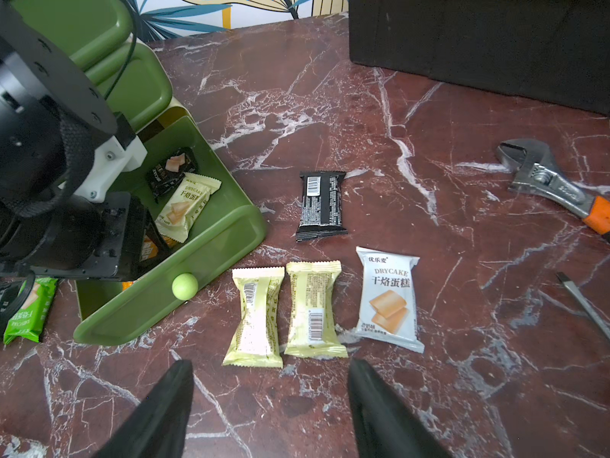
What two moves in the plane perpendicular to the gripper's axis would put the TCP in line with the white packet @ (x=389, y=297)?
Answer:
right by 10 cm, down by 6 cm
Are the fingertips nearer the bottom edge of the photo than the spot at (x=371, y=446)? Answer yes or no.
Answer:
no
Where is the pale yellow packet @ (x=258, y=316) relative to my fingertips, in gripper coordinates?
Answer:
left by 1 cm, down by 8 cm, forward by 11 cm
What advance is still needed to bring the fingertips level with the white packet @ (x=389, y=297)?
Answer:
approx. 11 cm
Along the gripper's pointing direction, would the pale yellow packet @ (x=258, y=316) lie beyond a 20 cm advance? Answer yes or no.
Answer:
no
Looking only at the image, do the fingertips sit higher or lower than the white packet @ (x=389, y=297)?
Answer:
lower
